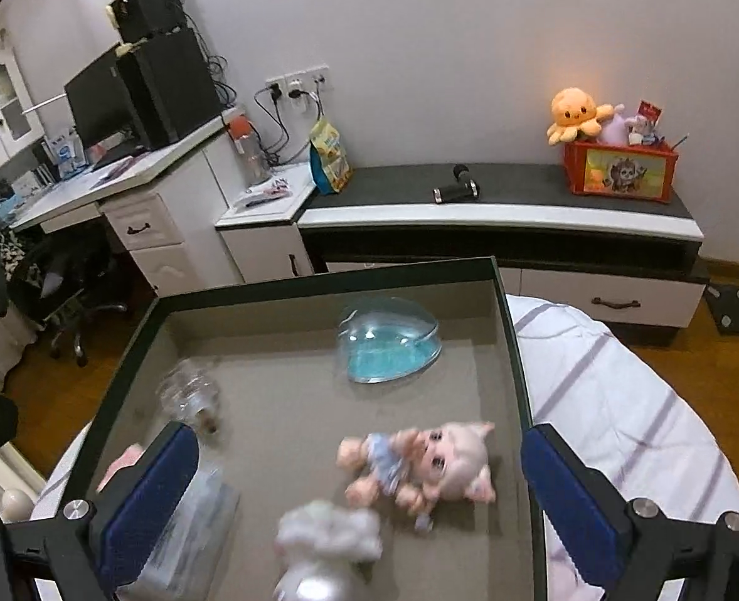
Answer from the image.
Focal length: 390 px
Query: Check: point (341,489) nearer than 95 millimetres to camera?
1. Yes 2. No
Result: 2
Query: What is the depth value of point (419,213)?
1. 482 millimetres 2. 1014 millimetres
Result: 2
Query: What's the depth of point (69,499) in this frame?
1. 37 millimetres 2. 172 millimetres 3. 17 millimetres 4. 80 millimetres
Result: 2
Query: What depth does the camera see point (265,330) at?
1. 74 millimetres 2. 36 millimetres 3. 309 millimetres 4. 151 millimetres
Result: 3
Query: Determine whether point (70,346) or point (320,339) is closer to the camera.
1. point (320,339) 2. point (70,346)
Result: 1
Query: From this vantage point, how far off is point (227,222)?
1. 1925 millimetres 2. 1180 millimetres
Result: 2
